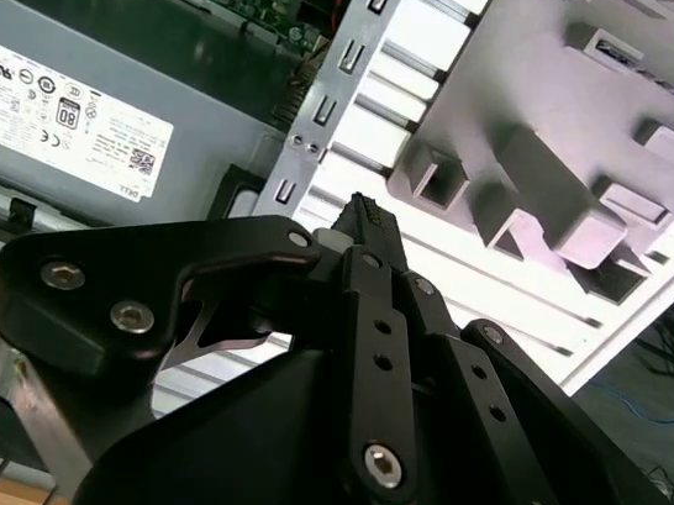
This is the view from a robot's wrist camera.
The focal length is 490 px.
camera range to point column 525, row 335:
18.1 inches
measured depth of point column 648, row 341:
54.8 inches
point column 611, row 219 camera range:
9.2 inches
sensor-to-point column 419, row 157 distance:
14.1 inches
more distant of point column 580, row 67 / point column 299, row 304:
Point column 580, row 67
point column 565, row 231 observed depth:
9.5 inches
